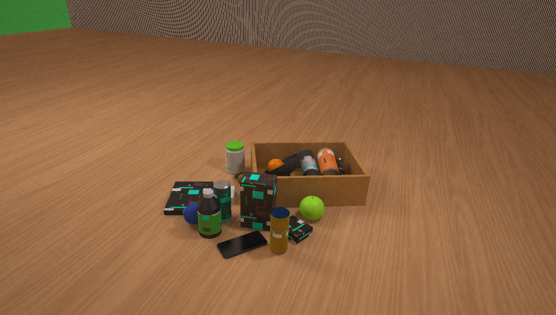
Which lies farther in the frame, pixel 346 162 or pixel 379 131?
pixel 379 131

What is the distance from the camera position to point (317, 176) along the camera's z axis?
3.877ft

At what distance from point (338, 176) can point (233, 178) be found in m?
0.43

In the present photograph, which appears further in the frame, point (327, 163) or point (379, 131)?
point (379, 131)

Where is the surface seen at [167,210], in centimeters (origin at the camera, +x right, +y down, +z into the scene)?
(-36.4, 17.6, 114.8)

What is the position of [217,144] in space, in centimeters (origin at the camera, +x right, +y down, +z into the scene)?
(-29.1, -6.1, 167.5)

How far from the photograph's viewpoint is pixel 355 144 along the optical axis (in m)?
1.74

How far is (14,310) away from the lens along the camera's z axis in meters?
0.81

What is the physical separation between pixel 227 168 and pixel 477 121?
1599 millimetres

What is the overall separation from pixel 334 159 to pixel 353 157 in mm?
73

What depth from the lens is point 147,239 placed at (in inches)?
41.19

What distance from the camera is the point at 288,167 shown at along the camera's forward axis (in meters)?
1.26

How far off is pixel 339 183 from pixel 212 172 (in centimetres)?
53.6

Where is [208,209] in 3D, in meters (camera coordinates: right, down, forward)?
(-0.201, 0.150, 1.015)

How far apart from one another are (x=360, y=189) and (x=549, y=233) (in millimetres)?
618

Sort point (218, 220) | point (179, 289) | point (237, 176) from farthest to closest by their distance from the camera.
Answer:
point (237, 176), point (218, 220), point (179, 289)

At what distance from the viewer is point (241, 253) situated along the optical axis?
1.00 meters

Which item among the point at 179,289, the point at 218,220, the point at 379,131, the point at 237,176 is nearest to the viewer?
the point at 179,289

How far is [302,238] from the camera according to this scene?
1.06m

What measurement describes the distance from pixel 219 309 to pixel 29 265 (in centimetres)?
54.0

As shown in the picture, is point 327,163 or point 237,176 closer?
point 327,163

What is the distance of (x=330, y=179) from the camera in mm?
1187

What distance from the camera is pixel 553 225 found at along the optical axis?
1185 mm
